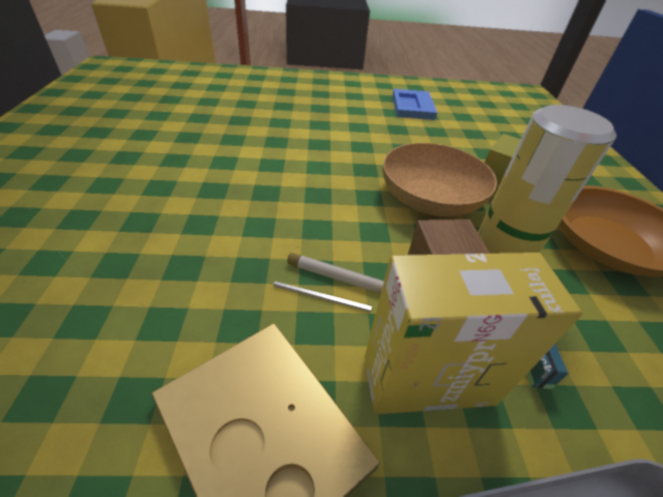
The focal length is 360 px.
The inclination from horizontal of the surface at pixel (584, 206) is 40°.
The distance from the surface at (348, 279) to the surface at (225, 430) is 141 millimeters.
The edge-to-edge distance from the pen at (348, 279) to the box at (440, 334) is 49 millimeters.
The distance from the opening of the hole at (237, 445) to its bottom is 3 millimeters.
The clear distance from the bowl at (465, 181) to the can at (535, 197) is 17 millimeters.
